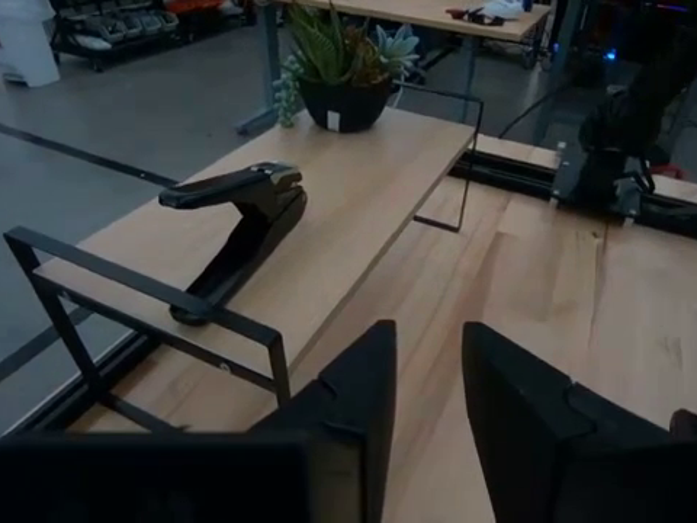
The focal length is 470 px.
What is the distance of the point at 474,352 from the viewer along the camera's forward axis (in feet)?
0.300

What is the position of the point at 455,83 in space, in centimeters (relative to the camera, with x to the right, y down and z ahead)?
(80.4, -133.4, 346.8)

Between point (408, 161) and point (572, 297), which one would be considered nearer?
point (408, 161)

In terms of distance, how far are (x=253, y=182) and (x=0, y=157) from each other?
10.837 feet

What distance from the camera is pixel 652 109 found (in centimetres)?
52.4

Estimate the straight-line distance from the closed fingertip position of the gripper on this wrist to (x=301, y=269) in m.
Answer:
0.238

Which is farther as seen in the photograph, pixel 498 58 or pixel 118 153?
pixel 498 58

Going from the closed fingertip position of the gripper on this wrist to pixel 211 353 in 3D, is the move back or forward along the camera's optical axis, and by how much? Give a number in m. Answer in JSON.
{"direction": "forward", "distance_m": 0.179}

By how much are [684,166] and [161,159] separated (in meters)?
3.196

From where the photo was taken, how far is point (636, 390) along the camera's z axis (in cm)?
43.2

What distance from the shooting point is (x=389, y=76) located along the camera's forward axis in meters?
0.500

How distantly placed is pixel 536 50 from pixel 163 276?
4.559 metres

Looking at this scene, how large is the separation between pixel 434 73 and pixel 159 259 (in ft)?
12.160

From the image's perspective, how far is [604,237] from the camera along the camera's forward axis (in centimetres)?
63.7

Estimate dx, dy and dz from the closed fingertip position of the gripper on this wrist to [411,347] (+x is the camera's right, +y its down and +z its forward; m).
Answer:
(0.044, 0.068, 0.367)

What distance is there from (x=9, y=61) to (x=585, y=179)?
14.350 ft

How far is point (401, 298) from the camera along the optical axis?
53.6cm

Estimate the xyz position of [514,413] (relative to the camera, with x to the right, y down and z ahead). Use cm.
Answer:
(2.7, 2.4, 7.3)

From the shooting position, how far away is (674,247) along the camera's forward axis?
61.9 centimetres

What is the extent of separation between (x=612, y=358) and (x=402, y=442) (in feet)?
0.807

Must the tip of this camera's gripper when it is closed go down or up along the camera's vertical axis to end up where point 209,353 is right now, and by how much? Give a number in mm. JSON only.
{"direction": "down", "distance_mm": 35}

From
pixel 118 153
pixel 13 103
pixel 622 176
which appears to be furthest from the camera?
pixel 13 103

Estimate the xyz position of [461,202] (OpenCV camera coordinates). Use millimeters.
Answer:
(172, -90, 705)

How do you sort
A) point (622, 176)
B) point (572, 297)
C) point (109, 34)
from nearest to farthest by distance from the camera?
1. point (572, 297)
2. point (622, 176)
3. point (109, 34)

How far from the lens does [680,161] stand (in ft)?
9.143

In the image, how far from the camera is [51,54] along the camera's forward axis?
3.809m
